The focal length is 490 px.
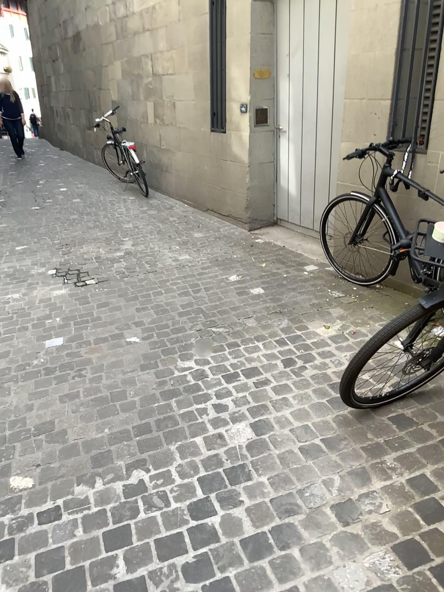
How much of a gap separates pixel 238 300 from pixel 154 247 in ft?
5.08

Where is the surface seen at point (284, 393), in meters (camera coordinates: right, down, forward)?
(0.32, 0.52, 2.47)

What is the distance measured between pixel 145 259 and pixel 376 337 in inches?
114

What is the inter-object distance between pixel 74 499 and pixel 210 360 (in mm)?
1103

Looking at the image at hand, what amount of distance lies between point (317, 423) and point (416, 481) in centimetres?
49

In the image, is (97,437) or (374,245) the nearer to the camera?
(97,437)

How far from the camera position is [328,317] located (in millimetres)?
3180

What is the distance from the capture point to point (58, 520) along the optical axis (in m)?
1.84

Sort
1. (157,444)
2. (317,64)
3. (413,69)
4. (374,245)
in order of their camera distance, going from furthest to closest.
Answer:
(317,64) > (374,245) > (413,69) > (157,444)

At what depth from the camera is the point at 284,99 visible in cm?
473

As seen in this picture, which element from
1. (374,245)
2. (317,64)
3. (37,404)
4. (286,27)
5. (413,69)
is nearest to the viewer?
(37,404)

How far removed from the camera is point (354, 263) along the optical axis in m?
3.81

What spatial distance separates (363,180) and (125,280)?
6.65 feet

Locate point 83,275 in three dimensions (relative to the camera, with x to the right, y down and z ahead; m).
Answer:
(-1.17, -0.12, 4.19)

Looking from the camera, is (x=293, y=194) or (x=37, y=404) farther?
(x=293, y=194)

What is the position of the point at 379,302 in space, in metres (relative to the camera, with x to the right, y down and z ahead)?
(1.06, 0.09, 3.31)

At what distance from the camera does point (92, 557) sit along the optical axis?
5.56 feet

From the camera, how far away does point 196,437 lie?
2.22 meters

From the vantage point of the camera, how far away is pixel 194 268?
4199mm

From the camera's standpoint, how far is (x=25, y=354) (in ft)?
9.92

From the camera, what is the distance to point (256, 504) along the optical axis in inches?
72.9

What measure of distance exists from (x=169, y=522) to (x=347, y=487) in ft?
2.25

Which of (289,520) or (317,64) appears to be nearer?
(289,520)
